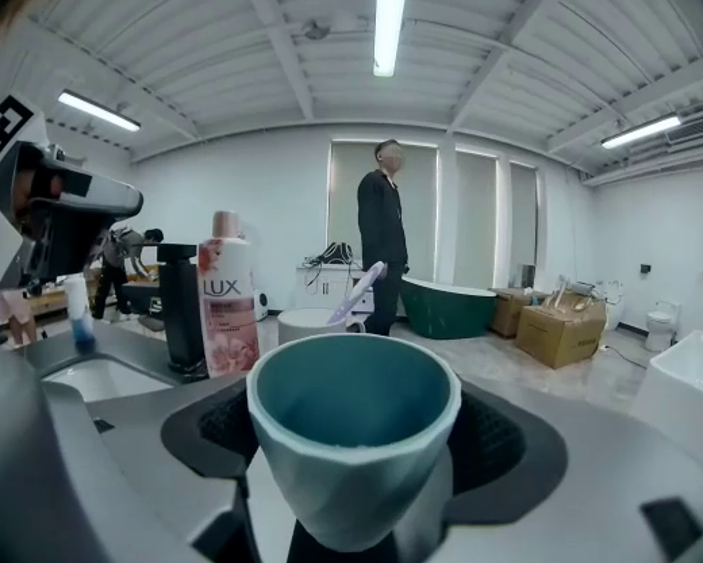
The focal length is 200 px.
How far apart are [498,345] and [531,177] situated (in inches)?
128.83

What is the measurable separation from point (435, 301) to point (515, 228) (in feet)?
7.866

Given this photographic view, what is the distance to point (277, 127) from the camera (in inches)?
109.58

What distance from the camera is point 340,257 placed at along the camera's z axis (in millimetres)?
2628

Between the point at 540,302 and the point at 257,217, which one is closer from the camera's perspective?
the point at 540,302

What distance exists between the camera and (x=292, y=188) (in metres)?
2.995

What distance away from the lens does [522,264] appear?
10.445 feet

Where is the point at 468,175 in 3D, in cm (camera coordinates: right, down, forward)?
(199.6, -178.8, 294.5)

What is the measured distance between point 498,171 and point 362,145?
2.442 metres

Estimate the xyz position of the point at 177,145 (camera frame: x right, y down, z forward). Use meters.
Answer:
(-3.227, -2.479, 2.634)

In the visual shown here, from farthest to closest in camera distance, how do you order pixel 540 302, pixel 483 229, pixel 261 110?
pixel 483 229, pixel 261 110, pixel 540 302

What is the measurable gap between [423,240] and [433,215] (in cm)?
43.4

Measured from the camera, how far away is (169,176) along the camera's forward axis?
9.580ft

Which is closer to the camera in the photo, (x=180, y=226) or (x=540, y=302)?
(x=540, y=302)

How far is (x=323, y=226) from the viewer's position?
3121mm

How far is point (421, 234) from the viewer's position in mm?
3173

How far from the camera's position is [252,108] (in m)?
2.351

